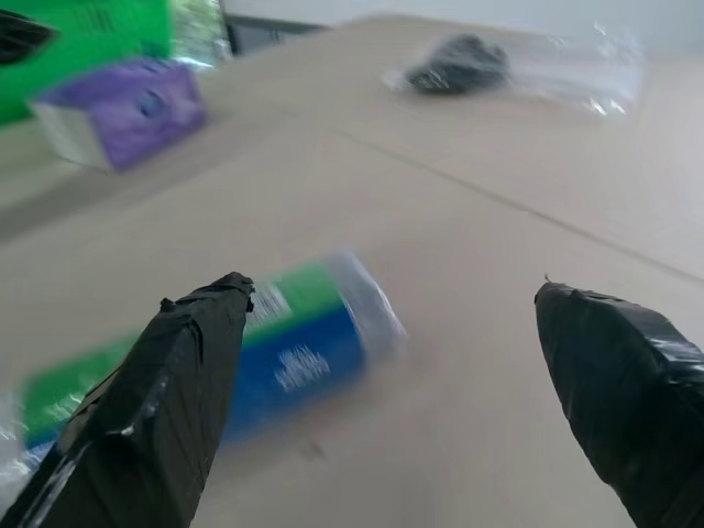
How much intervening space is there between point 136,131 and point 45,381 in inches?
11.56

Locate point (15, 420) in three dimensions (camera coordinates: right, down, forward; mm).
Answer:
(-116, 55, 151)

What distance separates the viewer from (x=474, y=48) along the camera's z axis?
0.446 m

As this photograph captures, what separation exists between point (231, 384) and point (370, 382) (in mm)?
111

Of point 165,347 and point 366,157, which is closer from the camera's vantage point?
point 165,347

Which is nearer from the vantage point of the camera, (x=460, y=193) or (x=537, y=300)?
(x=537, y=300)

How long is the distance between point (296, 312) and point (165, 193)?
23.1 cm

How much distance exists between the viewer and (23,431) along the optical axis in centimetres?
14.7

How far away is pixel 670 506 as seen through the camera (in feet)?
0.202

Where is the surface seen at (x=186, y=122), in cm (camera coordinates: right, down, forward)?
(-16.1, -14.2, 43.6)

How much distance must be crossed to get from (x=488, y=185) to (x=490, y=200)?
0.020 metres

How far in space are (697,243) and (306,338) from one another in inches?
9.07

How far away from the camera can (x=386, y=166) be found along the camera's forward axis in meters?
0.338

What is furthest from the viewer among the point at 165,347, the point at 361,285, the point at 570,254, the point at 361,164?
the point at 361,164

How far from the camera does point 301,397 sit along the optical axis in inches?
6.57

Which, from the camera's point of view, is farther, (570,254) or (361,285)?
(570,254)

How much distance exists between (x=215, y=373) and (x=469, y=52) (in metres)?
0.461

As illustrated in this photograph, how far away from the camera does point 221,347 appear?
8.2cm

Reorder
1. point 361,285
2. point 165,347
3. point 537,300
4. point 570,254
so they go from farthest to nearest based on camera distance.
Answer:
point 570,254, point 361,285, point 537,300, point 165,347

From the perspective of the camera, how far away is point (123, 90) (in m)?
0.374

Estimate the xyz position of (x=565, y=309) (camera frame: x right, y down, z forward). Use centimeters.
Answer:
(4.5, 0.9, 8.7)

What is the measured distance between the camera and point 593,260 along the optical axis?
9.43 inches

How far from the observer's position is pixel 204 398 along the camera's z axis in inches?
2.83
